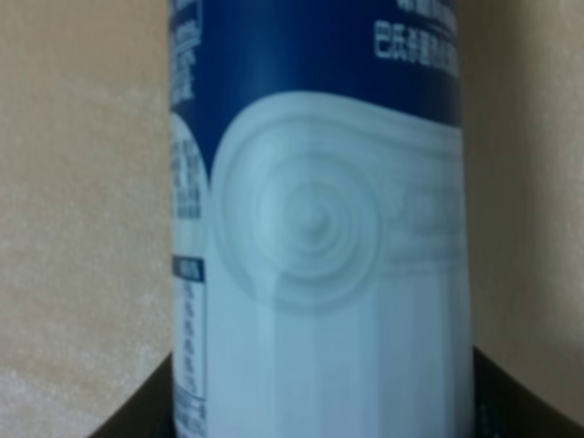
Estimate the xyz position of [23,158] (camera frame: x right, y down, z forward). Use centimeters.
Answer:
(-7.1, -1.6, 14.7)

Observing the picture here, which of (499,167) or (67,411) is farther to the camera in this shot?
(67,411)

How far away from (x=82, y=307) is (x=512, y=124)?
0.122m

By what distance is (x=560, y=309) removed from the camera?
140 millimetres

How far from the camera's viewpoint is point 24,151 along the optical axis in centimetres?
14.6

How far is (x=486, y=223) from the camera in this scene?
13.7 centimetres

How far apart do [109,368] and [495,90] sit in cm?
12.6

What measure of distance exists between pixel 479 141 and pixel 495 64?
0.018 meters

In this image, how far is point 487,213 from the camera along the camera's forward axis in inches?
5.38

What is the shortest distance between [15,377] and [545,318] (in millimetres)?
149

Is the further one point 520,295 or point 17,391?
point 17,391

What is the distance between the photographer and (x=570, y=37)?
124 mm

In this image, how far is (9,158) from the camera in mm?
147

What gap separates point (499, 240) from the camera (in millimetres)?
138

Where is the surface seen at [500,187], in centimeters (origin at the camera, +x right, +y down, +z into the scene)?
(5.0, -0.8, 13.5)

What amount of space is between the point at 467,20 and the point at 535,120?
0.028 meters

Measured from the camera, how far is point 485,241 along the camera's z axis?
5.46 inches

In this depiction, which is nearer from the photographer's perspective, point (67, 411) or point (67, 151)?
point (67, 151)

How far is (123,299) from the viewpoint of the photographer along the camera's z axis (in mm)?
154

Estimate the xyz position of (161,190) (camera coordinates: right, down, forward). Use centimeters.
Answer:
(-3.4, -0.8, 14.4)
